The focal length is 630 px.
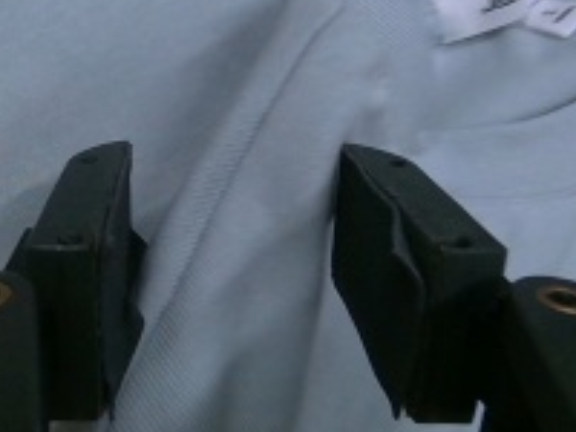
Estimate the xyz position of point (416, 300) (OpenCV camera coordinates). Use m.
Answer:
(0.015, 0.010, 0.079)

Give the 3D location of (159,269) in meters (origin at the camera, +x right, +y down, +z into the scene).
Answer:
(-0.020, 0.008, 0.098)

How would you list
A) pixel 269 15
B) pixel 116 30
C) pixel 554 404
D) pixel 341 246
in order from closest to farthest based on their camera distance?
1. pixel 554 404
2. pixel 341 246
3. pixel 116 30
4. pixel 269 15

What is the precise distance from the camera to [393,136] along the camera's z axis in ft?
0.479

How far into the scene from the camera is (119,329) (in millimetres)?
84

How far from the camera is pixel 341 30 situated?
140 millimetres

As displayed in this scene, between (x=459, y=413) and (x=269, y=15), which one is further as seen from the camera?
(x=269, y=15)

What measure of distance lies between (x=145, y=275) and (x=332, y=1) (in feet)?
0.273

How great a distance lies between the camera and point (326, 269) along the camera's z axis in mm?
114

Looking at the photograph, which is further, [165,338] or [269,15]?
[269,15]

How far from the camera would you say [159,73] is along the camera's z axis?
0.135 metres

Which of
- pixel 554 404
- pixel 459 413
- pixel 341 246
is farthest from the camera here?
pixel 341 246

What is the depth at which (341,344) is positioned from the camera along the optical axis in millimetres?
111

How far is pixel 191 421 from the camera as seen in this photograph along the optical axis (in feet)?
0.313

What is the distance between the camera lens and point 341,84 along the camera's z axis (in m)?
0.127

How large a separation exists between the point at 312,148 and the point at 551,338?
0.187 ft

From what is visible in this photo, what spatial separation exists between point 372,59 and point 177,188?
0.054 m

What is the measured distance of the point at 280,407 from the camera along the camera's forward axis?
103 millimetres

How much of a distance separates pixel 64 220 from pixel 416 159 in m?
0.095

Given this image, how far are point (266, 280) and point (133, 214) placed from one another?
1.08 inches

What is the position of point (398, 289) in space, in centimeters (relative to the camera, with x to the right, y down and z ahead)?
(1.4, 0.9, 8.4)

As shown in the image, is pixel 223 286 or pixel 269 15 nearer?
pixel 223 286
